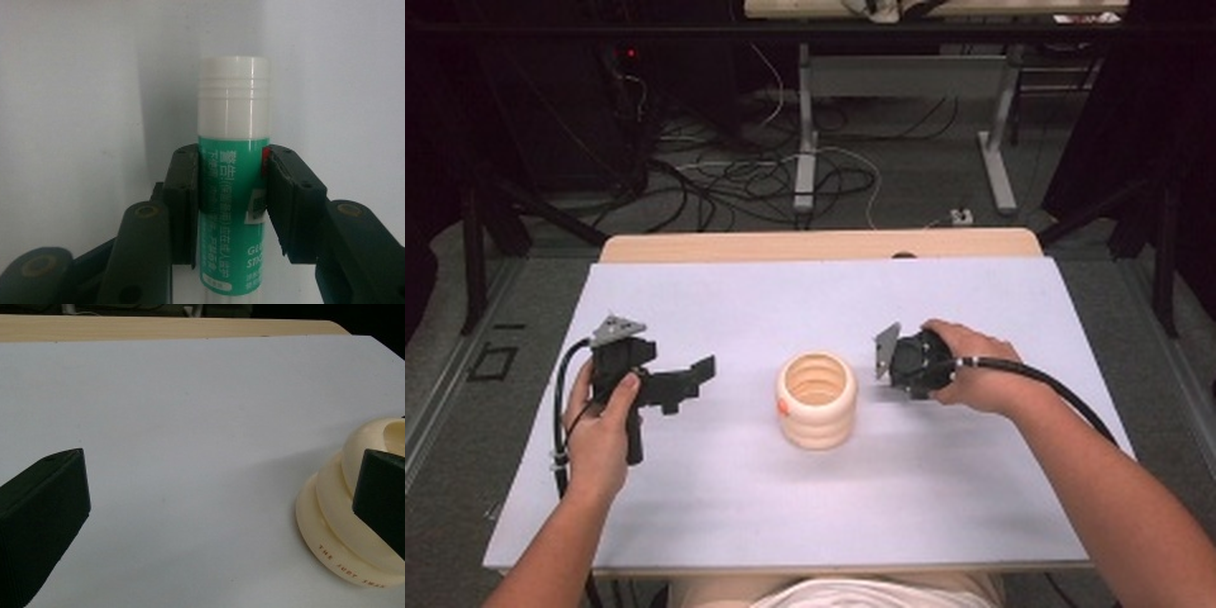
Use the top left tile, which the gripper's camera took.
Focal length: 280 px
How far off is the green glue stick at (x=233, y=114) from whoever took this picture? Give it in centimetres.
About 8.5 centimeters

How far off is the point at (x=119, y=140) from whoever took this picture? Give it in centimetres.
About 11.1 centimeters

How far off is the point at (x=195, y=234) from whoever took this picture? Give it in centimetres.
About 7.7 centimeters

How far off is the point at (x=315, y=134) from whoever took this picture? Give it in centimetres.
About 14.7 centimeters

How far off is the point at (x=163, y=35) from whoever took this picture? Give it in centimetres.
About 11.3 centimeters

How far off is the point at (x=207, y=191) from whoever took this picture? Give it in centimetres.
About 9.2 centimeters

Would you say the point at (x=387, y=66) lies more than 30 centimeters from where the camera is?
No

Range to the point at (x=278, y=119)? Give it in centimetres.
About 13.8 centimeters

